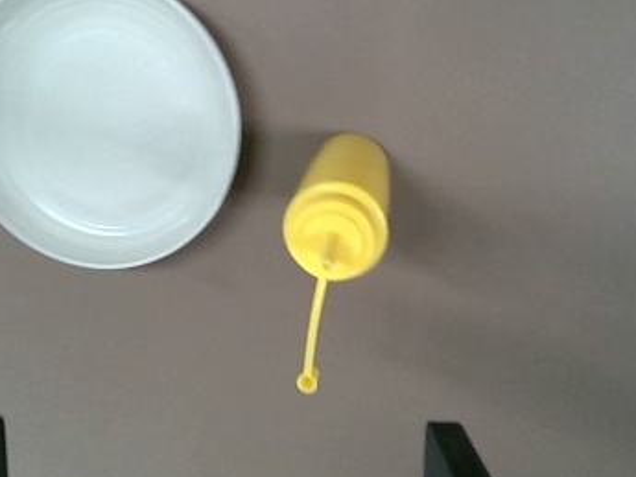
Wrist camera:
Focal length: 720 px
What forward distance along the approach axis separates the fingertips from the yellow squeeze bottle? (in cm) 15.6 cm
For the tool to point directly at the yellow squeeze bottle, does it move up or down in the camera picture? up
What's the left-right separation from the fingertips to the yellow squeeze bottle? (in cm) right: 4.1 cm
